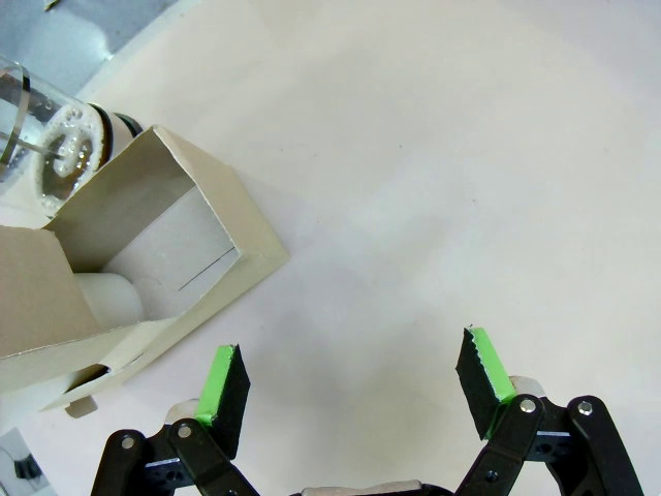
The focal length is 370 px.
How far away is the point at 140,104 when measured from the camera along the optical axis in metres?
0.274

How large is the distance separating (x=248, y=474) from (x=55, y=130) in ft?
0.898

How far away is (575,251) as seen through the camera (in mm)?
217

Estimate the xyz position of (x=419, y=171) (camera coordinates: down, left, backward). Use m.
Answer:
(-0.054, -0.059, -0.236)

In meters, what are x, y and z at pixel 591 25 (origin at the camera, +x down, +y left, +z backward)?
(-0.194, -0.222, -0.218)

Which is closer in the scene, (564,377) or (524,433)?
(524,433)

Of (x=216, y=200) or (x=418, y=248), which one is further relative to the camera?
(x=418, y=248)

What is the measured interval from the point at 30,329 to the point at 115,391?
178 mm

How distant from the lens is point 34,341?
0.115 meters

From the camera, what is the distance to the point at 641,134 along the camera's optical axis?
0.210m

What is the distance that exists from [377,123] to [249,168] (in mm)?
94

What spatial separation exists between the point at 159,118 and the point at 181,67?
1.87 inches

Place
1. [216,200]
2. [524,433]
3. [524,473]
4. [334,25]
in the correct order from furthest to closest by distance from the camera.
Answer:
[334,25]
[524,473]
[216,200]
[524,433]

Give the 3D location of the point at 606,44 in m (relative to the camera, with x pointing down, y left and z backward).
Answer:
(-0.175, -0.232, -0.216)

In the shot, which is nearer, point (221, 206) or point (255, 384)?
point (221, 206)

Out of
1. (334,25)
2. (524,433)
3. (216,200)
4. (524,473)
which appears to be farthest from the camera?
(334,25)

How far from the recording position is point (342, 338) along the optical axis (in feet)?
0.782

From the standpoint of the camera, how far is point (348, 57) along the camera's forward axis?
248 millimetres

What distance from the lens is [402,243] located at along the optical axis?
23.6cm

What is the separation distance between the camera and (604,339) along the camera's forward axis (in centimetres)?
20.9

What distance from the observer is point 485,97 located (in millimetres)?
232

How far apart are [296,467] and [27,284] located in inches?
8.25

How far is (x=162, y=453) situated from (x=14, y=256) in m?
0.125
